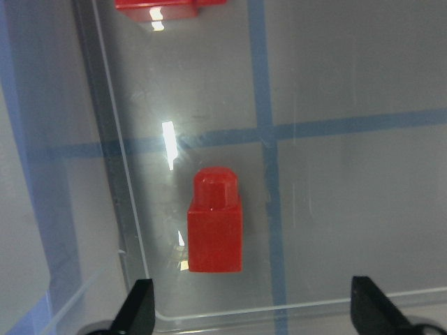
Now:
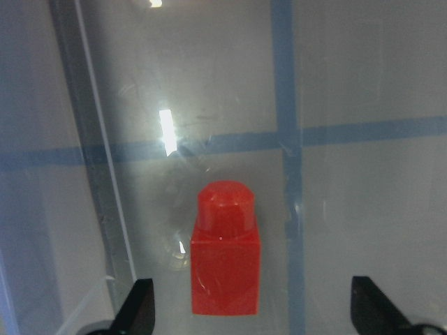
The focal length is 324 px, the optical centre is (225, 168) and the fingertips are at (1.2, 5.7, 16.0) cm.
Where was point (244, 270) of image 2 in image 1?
[229, 234]
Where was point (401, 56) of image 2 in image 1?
[355, 66]
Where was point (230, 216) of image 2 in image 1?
[218, 191]
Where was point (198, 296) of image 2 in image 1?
[194, 256]
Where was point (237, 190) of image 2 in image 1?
[224, 172]
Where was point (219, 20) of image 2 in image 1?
[209, 40]
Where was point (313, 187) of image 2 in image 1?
[288, 173]
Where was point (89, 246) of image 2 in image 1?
[105, 223]
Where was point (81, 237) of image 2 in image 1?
[99, 215]
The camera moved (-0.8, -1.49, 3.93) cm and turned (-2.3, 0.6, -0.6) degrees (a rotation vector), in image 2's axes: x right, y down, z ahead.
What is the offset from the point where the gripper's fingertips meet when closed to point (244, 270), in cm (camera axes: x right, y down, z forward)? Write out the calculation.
In image 1: (229, 234)
Lens distortion: small
Without the rotation = (229, 234) rotated by (2.3, -0.6, 0.6) degrees = (225, 221)
Shift in y = 221 - 270 = -49 px
Pixels from centre = 221 - 168 = 53 px
Depth = (focal length × move down - pixels from centre × move ahead) / shift = (324 × (-1.49) - 53 × 3.93) / (-49) = (-482.76 - 208.29) / (-49) = -691.05 / (-49) = 14.1 cm
Right of the camera = (x - centre x) × depth / focal length = (244 - 225) × 14.1 / 324 = 0.8 cm
Down from the camera = (y - centre y) × depth / focal length = (270 - 168) × 14.1 / 324 = 4.4 cm
From the fingertips = (right, down, depth) - fingertips = (0.8, 4.4, 14.1) - (1.2, 5.7, 16.0) = (-0.4, -1.3, -1.9) cm
Would the fingertips close on that exact spot? maybe
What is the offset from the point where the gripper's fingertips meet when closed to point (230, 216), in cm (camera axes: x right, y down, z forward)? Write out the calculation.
In image 1: (218, 191)
Lens distortion: small
Without the rotation = (218, 191) rotated by (2.3, -0.6, 0.6) degrees = (214, 178)
Shift in y = 178 - 216 = -38 px
Pixels from centre = 178 - 168 = 10 px
Depth = (focal length × move down - pixels from centre × move ahead) / shift = (324 × (-1.49) - 10 × 3.93) / (-38) = (-482.76 - 39.3) / (-38) = -522.06 / (-38) = 13.7 cm
Right of the camera = (x - centre x) × depth / focal length = (230 - 225) × 13.7 / 324 = 0.2 cm
Down from the camera = (y - centre y) × depth / focal length = (216 - 168) × 13.7 / 324 = 2.0 cm
From the fingertips = (right, down, depth) - fingertips = (0.2, 2.0, 13.7) - (1.2, 5.7, 16.0) = (-1.0, -3.7, -2.3) cm
Would the fingertips close on that exact spot? no
